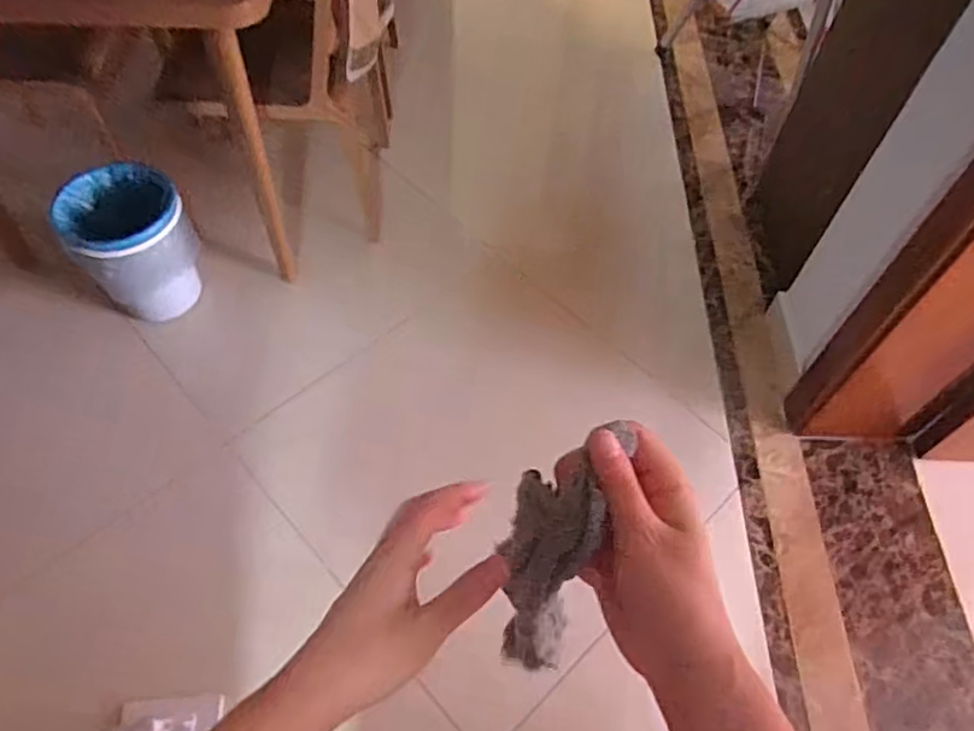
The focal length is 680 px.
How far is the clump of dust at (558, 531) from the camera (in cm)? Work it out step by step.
Edges: (615, 420), (527, 669)
Actual size ≈ 14.2 cm
Size in the image = √((615 − 527)² + (669 − 420)²) = 264 px
Depth = focal length × actual size / size in the image = 680 × 14.2 / 264 = 36.6 cm
